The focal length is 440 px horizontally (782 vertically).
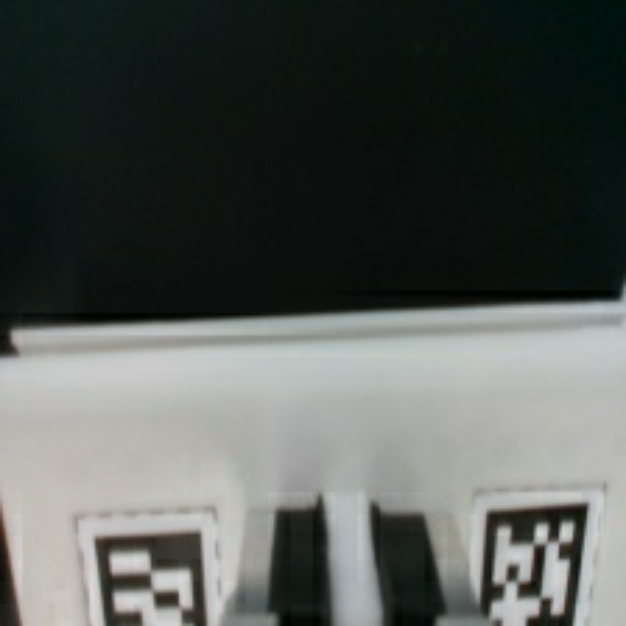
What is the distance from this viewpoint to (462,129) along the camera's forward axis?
10.2 cm

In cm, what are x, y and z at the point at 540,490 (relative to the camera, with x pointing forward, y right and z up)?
(11.4, 5.7, -2.6)

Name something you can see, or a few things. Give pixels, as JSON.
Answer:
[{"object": "cabinet", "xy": [308, 406]}]

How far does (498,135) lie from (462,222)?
0.014 meters

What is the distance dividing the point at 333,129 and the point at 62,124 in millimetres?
59

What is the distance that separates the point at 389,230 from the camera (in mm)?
105

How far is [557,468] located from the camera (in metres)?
0.113

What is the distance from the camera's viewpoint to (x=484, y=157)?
0.340 feet

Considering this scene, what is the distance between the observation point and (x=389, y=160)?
10.2 centimetres

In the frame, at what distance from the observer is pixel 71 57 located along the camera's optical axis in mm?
93

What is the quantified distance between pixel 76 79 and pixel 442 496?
10.1 cm

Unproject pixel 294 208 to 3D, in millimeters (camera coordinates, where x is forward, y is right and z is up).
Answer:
(103, -5, 13)

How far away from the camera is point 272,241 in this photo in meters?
0.104

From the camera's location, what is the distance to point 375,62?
9.8 centimetres

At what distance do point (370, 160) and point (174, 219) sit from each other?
46 mm
